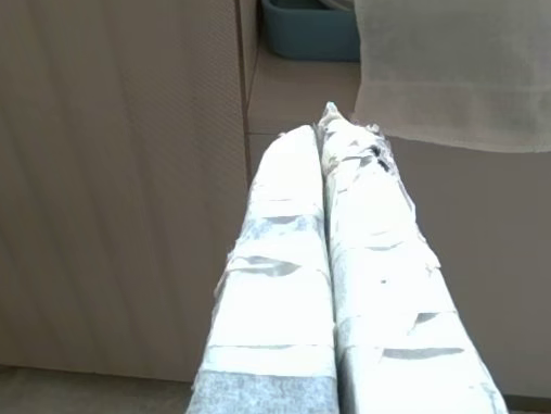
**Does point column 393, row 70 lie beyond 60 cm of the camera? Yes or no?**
no

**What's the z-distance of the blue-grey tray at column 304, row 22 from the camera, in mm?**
461

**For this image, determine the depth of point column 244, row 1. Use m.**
0.402

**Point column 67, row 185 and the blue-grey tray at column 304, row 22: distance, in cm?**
20.4

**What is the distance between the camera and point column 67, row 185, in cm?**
50.1

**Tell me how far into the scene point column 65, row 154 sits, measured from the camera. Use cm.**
47.6

